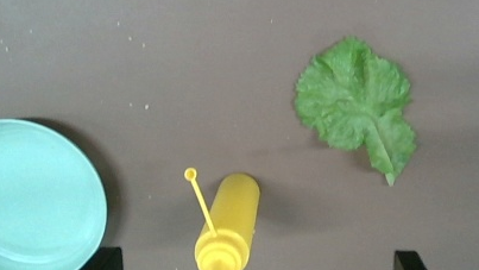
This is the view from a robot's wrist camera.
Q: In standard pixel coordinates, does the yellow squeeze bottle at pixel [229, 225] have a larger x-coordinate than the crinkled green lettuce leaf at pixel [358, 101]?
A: no
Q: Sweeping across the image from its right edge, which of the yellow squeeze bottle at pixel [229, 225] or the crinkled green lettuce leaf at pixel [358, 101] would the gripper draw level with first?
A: the crinkled green lettuce leaf
